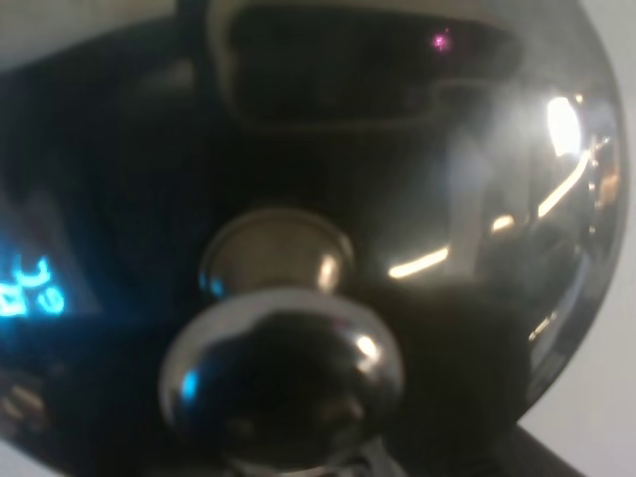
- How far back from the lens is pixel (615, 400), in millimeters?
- approx. 236 mm
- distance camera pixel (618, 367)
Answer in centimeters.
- approx. 22.9 cm
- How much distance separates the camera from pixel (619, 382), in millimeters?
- approx. 232 mm
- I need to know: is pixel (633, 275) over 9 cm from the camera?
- yep
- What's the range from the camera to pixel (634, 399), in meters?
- approx. 0.236 m
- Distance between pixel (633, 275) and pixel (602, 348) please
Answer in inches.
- approx. 1.2 in
